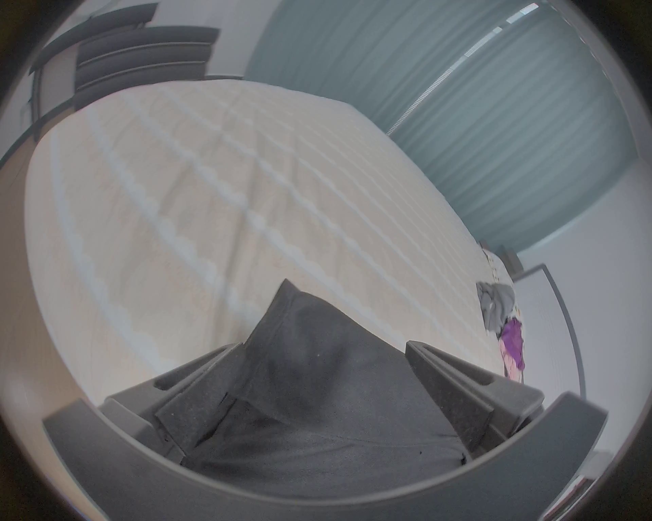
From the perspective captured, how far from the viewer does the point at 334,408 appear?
11.8 centimetres

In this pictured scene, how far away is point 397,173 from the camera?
0.56 meters

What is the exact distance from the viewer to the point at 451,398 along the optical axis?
0.155 feet

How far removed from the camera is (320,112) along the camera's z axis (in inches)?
19.12

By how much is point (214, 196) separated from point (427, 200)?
0.73 metres

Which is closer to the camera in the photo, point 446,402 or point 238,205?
point 446,402

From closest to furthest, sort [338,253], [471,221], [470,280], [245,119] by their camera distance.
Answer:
1. [338,253]
2. [245,119]
3. [470,280]
4. [471,221]

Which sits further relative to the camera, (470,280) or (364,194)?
(470,280)

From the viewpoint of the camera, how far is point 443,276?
377mm

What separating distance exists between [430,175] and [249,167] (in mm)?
1533

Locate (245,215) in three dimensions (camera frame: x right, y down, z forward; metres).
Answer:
(-0.082, -0.047, 0.170)

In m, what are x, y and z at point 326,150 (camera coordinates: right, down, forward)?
(0.003, -0.238, 0.341)

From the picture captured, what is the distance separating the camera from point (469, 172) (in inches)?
41.92

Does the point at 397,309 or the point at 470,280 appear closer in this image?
the point at 397,309

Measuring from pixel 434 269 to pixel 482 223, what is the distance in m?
1.50

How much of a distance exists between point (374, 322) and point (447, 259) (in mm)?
392

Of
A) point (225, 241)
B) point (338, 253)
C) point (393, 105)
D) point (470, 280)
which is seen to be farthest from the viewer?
point (393, 105)

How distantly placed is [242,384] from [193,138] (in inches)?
11.26

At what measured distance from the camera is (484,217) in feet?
3.95

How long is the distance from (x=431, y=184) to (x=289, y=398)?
1228mm

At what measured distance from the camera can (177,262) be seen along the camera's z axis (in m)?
0.12

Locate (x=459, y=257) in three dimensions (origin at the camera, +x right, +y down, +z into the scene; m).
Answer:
(0.495, -0.013, 0.553)

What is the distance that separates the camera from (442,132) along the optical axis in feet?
3.23
